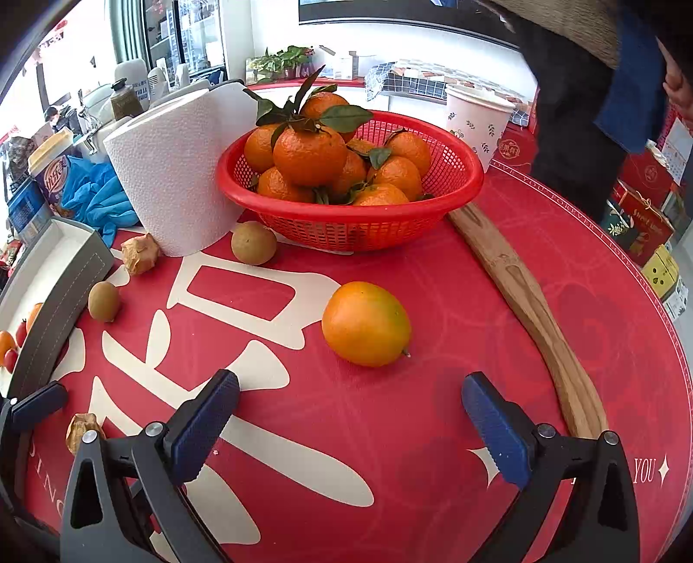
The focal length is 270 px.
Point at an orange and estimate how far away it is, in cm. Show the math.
Position in the image: (367, 327)
Endpoints: (326, 306), (407, 344)
Apparent size = sqrt((407 - 326)**2 + (344 - 306)**2) = 89 px
Real size ~ 3.5 cm
Distance = focal length * real size / apparent size = 270 * 3.5 / 89 = 10.6 cm
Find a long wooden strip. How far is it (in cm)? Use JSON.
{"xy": [559, 352], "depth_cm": 10.9}
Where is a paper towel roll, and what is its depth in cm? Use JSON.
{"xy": [164, 155], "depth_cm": 10.4}
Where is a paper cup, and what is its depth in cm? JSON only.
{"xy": [477, 114], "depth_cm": 17.5}
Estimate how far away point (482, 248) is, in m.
0.15
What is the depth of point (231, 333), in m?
0.13
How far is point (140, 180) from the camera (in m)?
0.11
